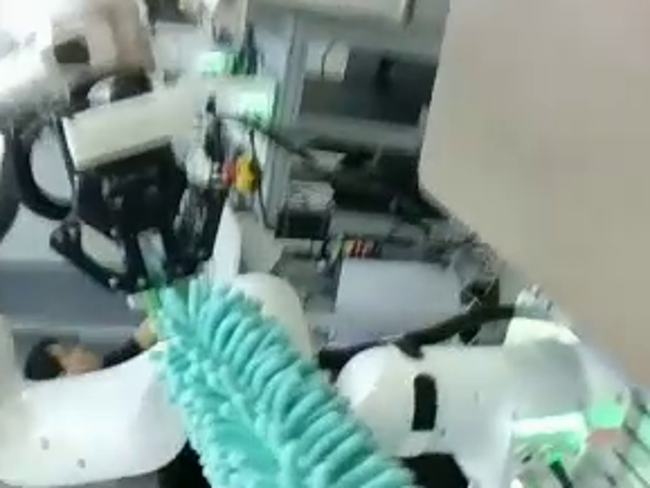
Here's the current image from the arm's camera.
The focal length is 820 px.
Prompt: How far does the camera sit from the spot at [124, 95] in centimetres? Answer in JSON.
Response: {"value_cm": 44}

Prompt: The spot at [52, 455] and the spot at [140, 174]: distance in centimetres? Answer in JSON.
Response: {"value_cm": 36}

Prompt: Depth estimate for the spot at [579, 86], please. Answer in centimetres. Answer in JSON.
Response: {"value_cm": 67}

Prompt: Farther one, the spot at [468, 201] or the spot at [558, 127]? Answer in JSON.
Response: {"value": "spot at [468, 201]"}

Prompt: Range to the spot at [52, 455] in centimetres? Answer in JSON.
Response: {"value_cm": 70}

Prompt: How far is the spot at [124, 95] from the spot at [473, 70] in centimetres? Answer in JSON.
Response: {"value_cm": 51}

